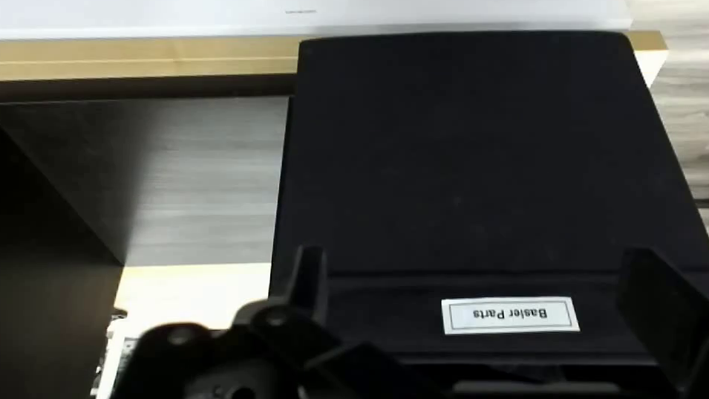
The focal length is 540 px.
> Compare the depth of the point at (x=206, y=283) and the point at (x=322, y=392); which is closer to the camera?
The point at (x=322, y=392)
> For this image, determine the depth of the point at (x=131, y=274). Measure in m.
0.947 m
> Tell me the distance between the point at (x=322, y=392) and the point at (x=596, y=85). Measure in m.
0.472 m
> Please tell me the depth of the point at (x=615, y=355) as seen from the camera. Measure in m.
0.340 m
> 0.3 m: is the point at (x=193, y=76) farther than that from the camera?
Yes
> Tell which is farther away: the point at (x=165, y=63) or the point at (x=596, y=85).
The point at (x=165, y=63)
